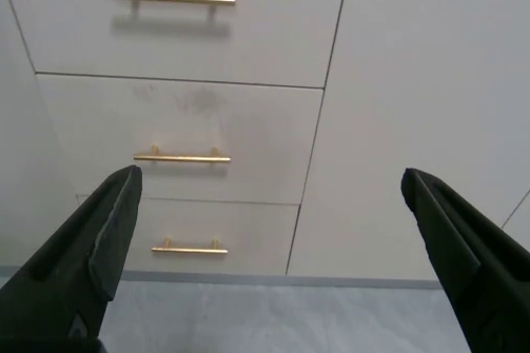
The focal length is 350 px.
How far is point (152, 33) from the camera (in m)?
0.447
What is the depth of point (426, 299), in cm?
81.9
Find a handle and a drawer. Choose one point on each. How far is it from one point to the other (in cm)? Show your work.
Handle: pixel (168, 249), depth ≈ 71.7 cm
Drawer: pixel (258, 42), depth ≈ 45.7 cm
Gap across the image ≈ 36.8 cm
Depth gap = 71.7 − 45.7 = 26.0 cm
Distance = √(gap across the image² + depth gap²) = √(36.8² + 26.0²) = 45.1 cm
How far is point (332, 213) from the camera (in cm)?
67.0
